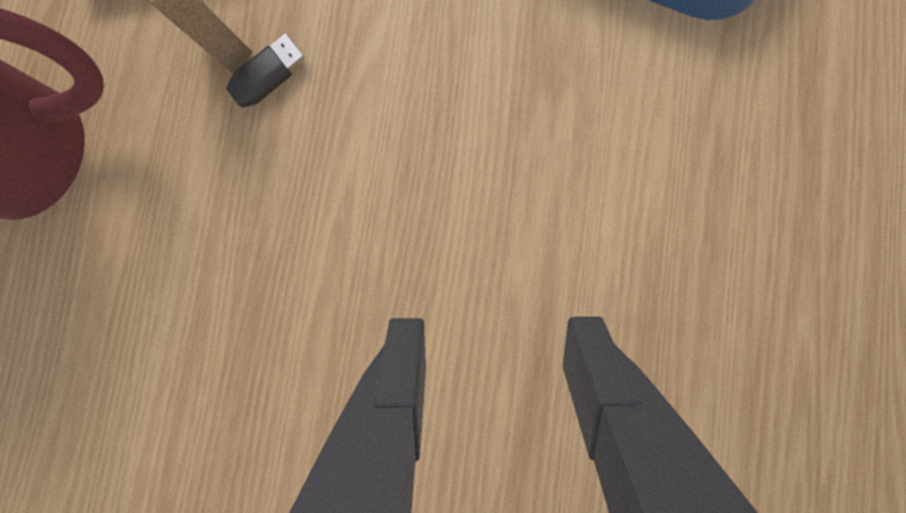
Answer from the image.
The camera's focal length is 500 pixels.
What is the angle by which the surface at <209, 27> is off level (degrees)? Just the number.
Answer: 90
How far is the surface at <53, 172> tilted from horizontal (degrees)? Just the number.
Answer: 87
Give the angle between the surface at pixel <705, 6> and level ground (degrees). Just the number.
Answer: 90
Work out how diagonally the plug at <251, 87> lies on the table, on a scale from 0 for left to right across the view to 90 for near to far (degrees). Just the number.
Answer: 38
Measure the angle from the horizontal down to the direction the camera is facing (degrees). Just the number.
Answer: 78
